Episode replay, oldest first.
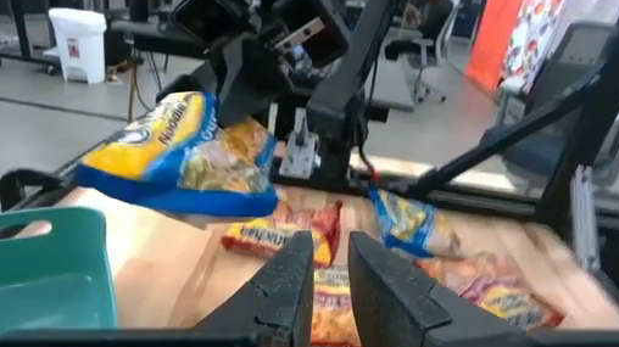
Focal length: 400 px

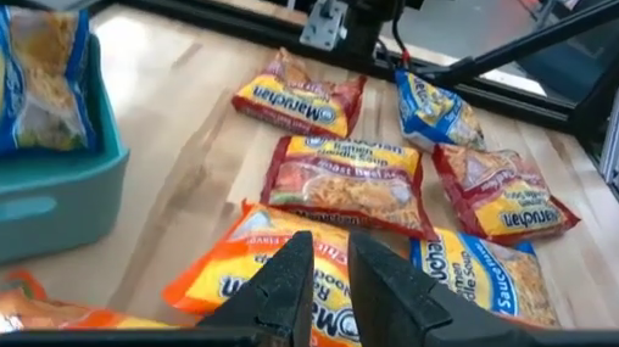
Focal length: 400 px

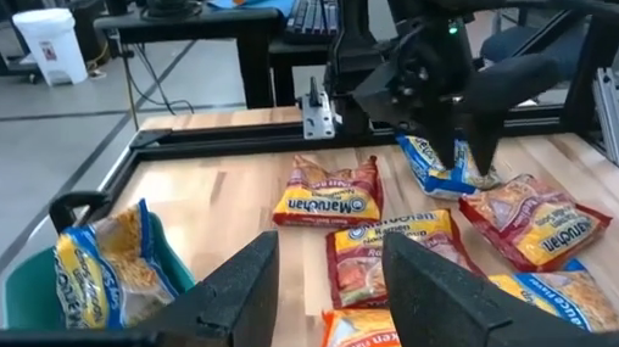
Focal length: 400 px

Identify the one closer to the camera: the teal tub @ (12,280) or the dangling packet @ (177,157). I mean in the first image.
The dangling packet

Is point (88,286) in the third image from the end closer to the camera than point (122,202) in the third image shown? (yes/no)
Yes

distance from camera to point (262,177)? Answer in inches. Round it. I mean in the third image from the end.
~11 in

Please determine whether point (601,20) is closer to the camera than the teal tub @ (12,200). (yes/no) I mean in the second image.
No

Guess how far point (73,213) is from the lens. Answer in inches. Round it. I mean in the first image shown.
~15 in

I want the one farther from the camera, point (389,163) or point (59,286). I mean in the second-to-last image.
Point (389,163)

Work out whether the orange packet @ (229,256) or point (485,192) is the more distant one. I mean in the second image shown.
Point (485,192)

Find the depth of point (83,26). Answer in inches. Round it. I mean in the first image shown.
~134 in

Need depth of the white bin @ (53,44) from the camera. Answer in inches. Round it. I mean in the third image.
~133 in

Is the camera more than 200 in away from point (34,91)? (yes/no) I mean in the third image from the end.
No

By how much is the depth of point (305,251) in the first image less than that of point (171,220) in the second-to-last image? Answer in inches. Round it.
9 in

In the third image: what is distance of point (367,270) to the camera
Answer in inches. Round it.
~16 in

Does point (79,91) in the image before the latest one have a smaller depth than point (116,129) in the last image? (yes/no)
Yes

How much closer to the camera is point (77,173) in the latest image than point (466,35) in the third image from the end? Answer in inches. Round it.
139 in

